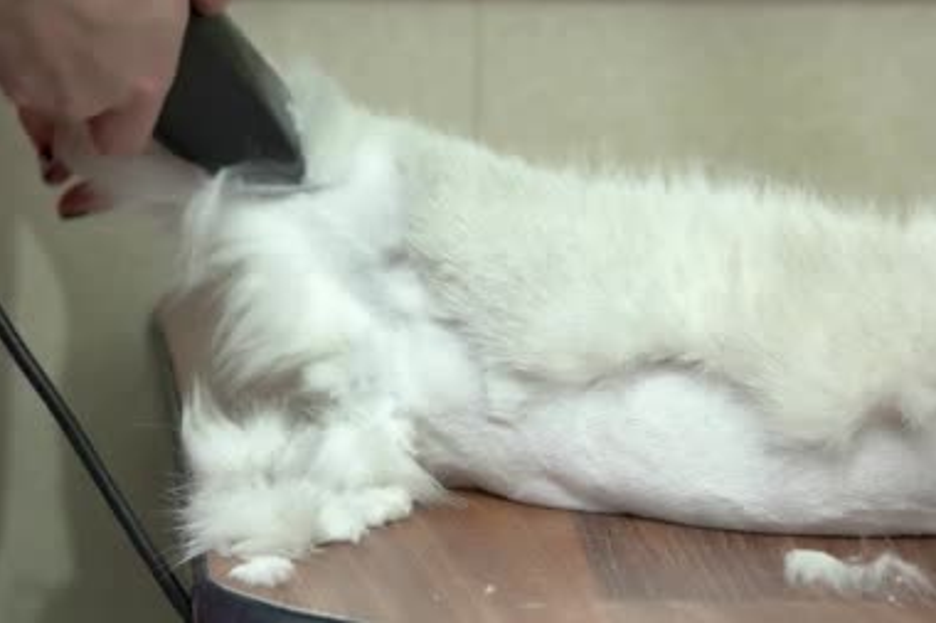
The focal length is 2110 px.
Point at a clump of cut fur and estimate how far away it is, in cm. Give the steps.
Position in the image: (855, 574)
Opposite edges: (786, 567), (932, 584)
Size in pixels = √((932 − 786)² + (584 − 567)²) = 147 px
True size ≈ 5.6 cm
Distance = focal length × true size ÷ size in pixels = 2110 × 5.6 ÷ 147 = 80.4 cm
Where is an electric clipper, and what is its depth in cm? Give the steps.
Position in the image: (230, 107)
Opposite edges: (190, 16), (272, 183)
Size in pixels = √((272 − 190)² + (183 − 16)²) = 186 px
True size ≈ 7.7 cm
Distance = focal length × true size ÷ size in pixels = 2110 × 7.7 ÷ 186 = 87.3 cm
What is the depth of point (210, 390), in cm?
89.7
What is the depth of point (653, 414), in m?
0.817
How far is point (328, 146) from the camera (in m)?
0.892
